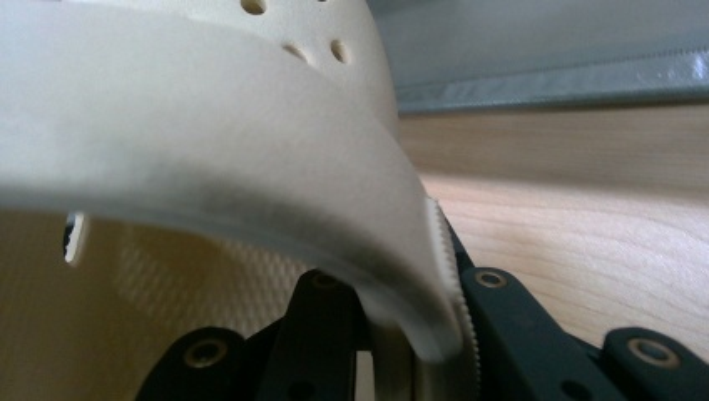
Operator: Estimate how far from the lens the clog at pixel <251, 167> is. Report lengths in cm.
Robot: 4.8
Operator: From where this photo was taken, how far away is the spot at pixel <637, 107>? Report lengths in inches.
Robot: 7.8
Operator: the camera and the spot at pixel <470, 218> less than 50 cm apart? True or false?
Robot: True
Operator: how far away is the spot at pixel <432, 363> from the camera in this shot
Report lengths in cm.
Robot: 6.3
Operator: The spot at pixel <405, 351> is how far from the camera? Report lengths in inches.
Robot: 2.7
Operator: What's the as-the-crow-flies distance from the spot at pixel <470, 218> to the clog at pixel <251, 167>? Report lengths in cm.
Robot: 21.0
